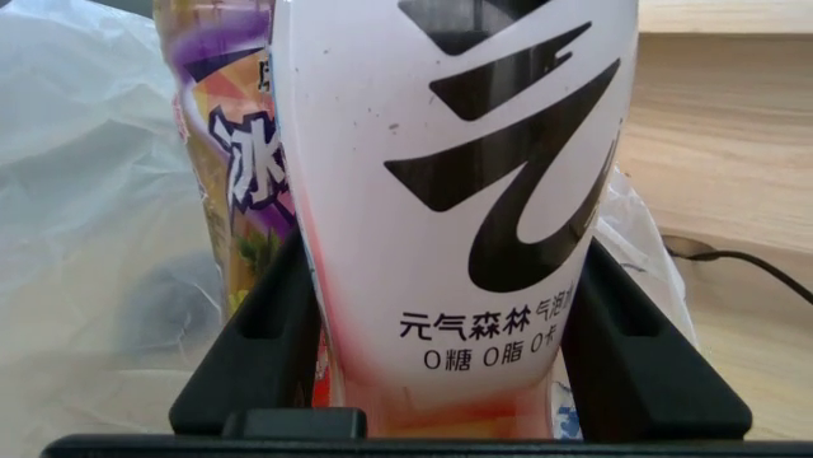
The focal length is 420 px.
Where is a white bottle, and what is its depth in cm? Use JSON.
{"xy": [452, 99], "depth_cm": 5.8}
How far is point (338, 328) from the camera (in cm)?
8.4
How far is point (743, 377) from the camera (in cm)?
22.4
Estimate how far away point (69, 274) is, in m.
0.192
